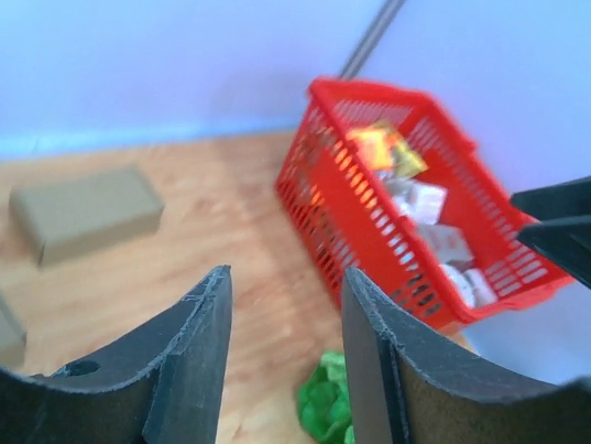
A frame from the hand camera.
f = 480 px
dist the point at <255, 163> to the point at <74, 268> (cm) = 42
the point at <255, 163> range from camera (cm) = 95
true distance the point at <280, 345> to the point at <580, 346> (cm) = 54
